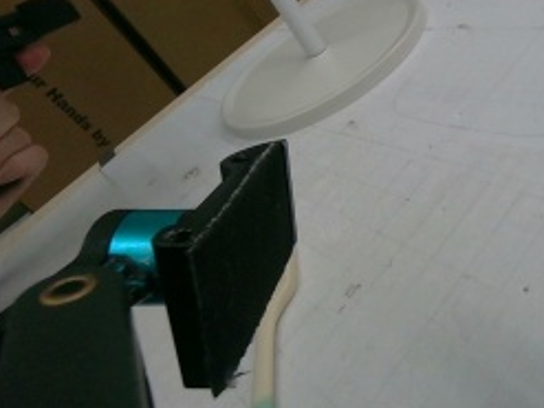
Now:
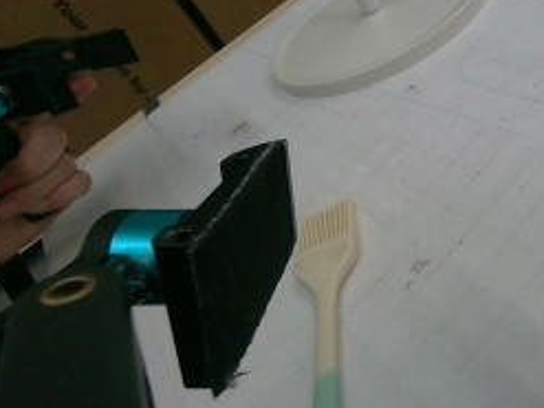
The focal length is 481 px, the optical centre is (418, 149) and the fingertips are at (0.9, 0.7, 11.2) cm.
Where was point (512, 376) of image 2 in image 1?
[430, 383]
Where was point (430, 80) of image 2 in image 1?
[368, 115]
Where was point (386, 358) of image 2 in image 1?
[319, 380]
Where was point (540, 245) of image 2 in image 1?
[459, 261]
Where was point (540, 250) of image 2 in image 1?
[459, 265]
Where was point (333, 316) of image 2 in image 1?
[271, 346]
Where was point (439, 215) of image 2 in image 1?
[371, 240]
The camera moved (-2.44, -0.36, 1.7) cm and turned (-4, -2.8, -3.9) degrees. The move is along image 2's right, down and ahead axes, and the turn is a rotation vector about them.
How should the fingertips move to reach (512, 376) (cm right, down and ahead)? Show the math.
In image 1: (430, 383)
Lens distortion: small
Without the rotation = (430, 383) rotated by (4, 2.8, 3.9) degrees = (438, 344)
Shift in x = 438 - 512 = -74 px
Pixels from centre = 438 - 418 = 20 px
Depth = (focal length * move right - pixels from centre * move ahead) / shift = (481 * (-2.44) - 20 * 1.7) / (-74) = (-1173.64 - 34) / (-74) = -1207.64 / (-74) = 16.3 cm
Right of the camera = (x - centre x) * depth / focal length = (512 - 418) * 16.3 / 481 = 3.2 cm
Down from the camera = (y - centre y) * depth / focal length = (376 - 149) * 16.3 / 481 = 7.7 cm
From the fingertips = (right, down, depth) - fingertips = (3.2, 7.7, 16.3) - (0.9, 0.7, 11.2) = (2.3, 7.0, 5.1) cm
If I closed now, would that point be between the fingertips? no
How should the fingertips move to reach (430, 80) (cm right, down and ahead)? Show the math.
In image 1: (368, 115)
Lens distortion: small
Without the rotation = (368, 115) rotated by (4, 2.8, 3.9) degrees = (395, 79)
Shift in x = 395 - 430 = -35 px
Pixels from centre = 395 - 418 = -23 px
Depth = (focal length * move right - pixels from centre * move ahead) / shift = (481 * (-2.44) - (-23) * 1.7) / (-35) = (-1173.64 - (-39.1)) / (-35) = -1134.54 / (-35) = 32.4 cm
Right of the camera = (x - centre x) * depth / focal length = (430 - 418) * 32.4 / 481 = 0.8 cm
Down from the camera = (y - centre y) * depth / focal length = (80 - 149) * 32.4 / 481 = -4.6 cm
From the fingertips = (right, down, depth) - fingertips = (0.8, -4.6, 32.4) - (0.9, 0.7, 11.2) = (-0.1, -5.3, 21.2) cm
If I closed now, would that point be between the fingertips? no
